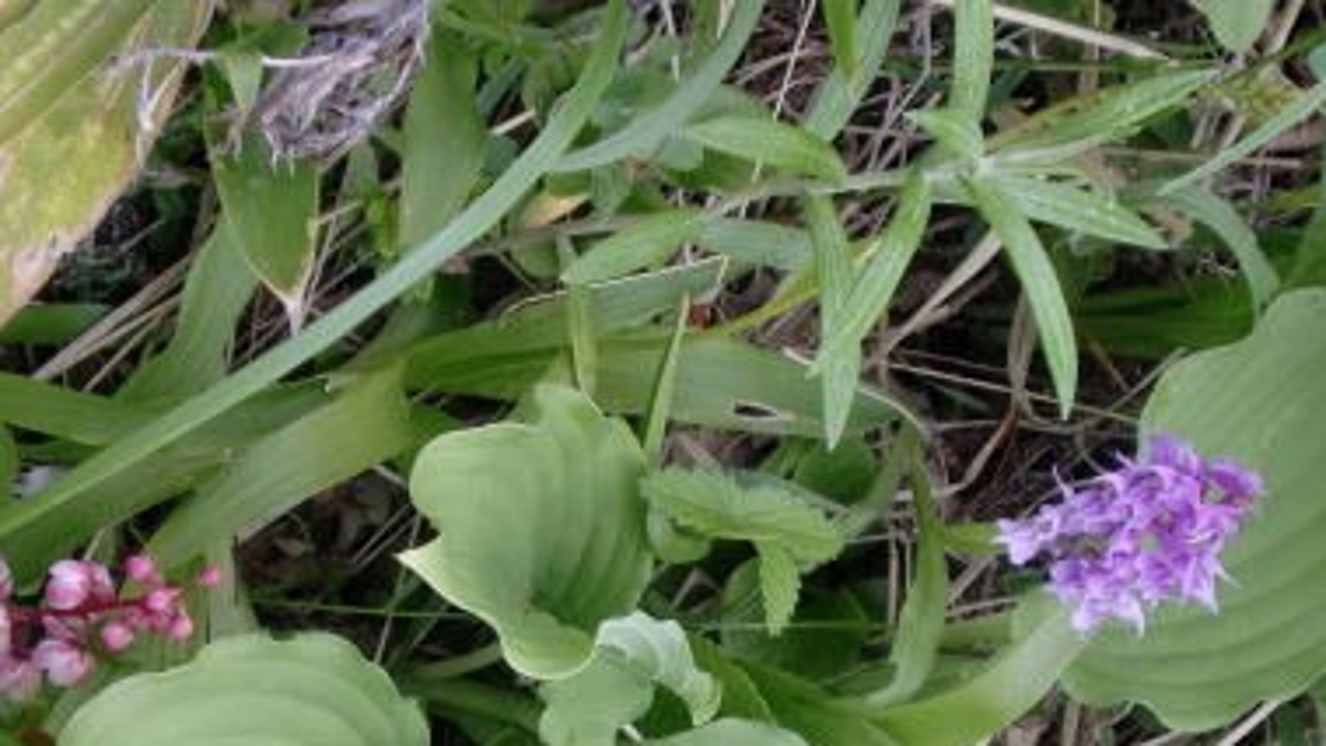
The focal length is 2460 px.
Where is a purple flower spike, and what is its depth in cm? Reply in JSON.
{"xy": [1138, 534], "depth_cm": 43.6}
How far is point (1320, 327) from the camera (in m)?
0.484
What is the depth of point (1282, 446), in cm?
48.6
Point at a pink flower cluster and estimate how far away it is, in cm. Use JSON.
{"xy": [64, 618], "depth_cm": 45.1}
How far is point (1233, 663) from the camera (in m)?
0.483
